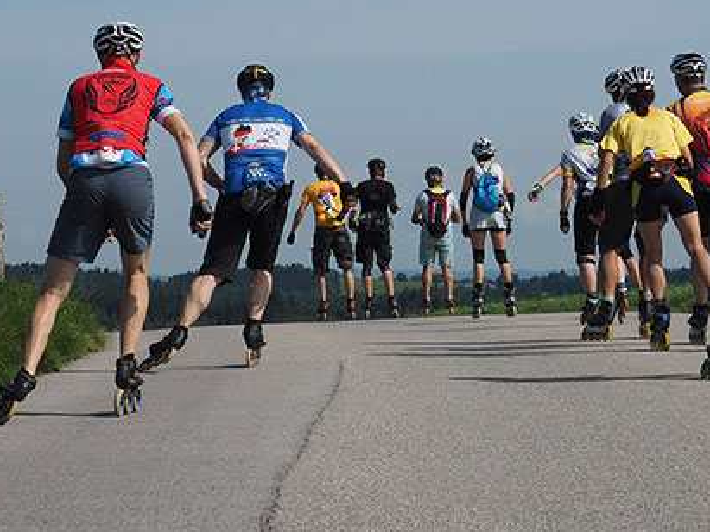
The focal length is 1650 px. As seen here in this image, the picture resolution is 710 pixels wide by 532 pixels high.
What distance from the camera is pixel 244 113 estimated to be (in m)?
12.5

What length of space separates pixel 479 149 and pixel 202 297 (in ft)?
30.5

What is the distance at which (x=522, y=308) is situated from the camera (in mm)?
24500

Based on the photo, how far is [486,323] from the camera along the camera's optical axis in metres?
19.6

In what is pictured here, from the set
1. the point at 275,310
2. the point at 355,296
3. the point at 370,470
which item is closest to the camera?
the point at 370,470

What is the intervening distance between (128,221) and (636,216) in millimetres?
4830

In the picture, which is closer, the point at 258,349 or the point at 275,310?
the point at 258,349

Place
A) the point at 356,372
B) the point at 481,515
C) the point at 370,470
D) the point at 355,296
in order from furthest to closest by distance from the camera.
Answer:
the point at 355,296, the point at 356,372, the point at 370,470, the point at 481,515

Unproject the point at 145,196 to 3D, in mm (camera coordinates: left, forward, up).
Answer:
(1250, 9995, 421)

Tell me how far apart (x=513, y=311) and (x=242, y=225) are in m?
10.2

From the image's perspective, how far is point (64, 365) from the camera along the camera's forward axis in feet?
45.9

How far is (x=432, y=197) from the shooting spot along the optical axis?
24.0 meters

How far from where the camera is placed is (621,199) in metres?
14.1

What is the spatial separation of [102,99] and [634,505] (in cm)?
478

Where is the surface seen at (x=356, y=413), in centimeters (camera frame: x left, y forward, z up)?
(-1, 950, -85)

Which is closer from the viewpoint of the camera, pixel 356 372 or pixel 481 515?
pixel 481 515

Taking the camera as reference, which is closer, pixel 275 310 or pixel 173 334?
pixel 173 334

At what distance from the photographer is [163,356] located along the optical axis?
40.2 ft

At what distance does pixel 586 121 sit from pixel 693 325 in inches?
144

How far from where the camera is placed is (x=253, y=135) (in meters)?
12.4

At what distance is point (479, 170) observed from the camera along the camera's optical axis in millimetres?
21585

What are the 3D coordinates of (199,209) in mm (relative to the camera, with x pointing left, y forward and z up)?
(989, 10604, 359)

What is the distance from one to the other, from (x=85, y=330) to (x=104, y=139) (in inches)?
274
